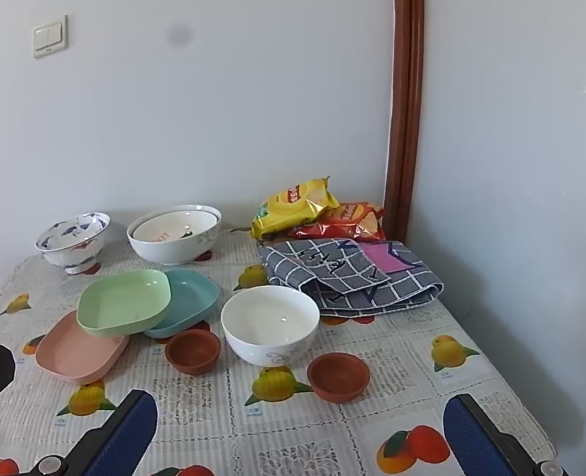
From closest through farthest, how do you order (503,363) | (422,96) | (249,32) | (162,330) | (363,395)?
1. (363,395)
2. (162,330)
3. (503,363)
4. (249,32)
5. (422,96)

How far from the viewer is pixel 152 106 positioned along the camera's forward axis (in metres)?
0.669

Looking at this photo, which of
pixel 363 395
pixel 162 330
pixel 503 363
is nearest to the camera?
pixel 363 395

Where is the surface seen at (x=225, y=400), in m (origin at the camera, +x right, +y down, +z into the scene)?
(-0.079, 0.185, 0.355)

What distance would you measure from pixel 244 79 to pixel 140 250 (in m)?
0.425

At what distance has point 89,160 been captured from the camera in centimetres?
67.4

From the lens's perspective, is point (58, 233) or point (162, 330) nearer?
point (162, 330)

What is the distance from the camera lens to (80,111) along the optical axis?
62.4cm

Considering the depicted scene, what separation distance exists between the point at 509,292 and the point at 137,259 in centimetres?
73.3

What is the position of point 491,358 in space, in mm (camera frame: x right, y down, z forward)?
(391, 220, 551)

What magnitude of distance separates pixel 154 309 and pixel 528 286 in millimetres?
597

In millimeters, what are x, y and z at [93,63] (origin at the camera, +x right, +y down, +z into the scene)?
(-432, -407, 587)

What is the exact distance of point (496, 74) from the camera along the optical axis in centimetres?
48.7

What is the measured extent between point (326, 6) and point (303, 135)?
330 mm

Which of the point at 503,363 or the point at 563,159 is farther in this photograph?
the point at 503,363

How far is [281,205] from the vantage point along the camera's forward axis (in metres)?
0.704

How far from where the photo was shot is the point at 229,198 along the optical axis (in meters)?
0.794

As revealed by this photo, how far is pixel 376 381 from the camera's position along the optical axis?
380 millimetres

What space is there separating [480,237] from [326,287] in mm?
329

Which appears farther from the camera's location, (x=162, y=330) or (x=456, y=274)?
(x=456, y=274)

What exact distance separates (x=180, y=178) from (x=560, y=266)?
768 mm

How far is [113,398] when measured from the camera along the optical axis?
34.5 centimetres

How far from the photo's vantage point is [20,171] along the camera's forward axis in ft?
2.050
